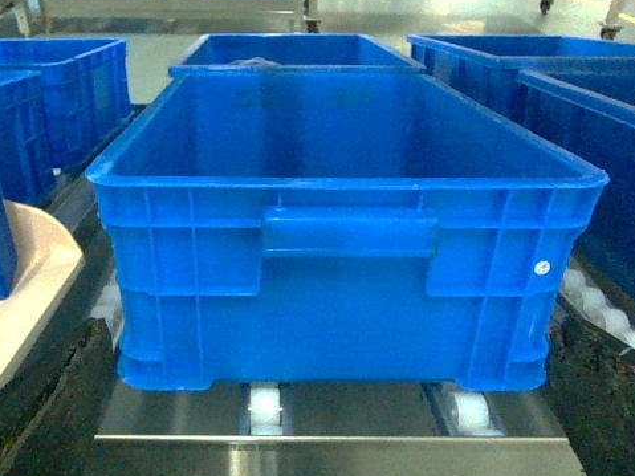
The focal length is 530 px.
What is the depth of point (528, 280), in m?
0.342
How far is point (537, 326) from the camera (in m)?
0.365
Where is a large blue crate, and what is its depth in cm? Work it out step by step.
Position in the image: (312, 224)
Endpoints: (107, 229), (581, 231)
Size in pixels = sqrt((581 - 107)^2 + (231 - 229)^2) = 474 px
True size ≈ 29.5 cm
Depth = focal length * true size / size in pixels = 530 * 29.5 / 474 = 33.0 cm
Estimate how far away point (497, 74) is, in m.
0.747
